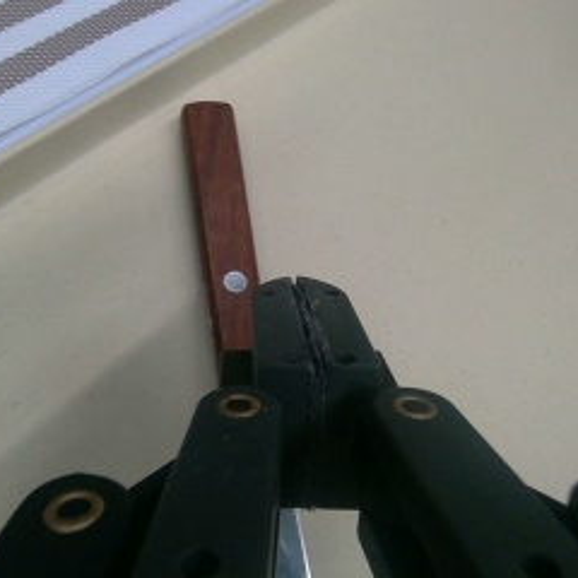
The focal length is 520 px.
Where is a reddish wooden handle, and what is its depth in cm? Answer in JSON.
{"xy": [220, 205], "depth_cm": 14.7}
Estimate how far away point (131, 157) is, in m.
0.158
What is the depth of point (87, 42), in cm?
17.8
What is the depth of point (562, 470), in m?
0.140
